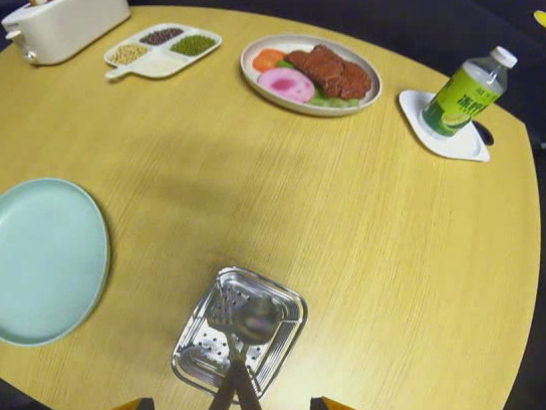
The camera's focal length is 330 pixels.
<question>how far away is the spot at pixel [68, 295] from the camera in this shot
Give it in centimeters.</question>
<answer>29.2</answer>
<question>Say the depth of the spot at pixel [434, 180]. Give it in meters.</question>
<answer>0.407</answer>
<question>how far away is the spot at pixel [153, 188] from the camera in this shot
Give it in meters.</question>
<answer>0.363</answer>
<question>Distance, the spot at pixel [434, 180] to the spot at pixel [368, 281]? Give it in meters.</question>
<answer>0.190</answer>
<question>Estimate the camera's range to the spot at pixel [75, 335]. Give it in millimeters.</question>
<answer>281</answer>
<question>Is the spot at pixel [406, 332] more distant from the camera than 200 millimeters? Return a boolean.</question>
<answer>true</answer>
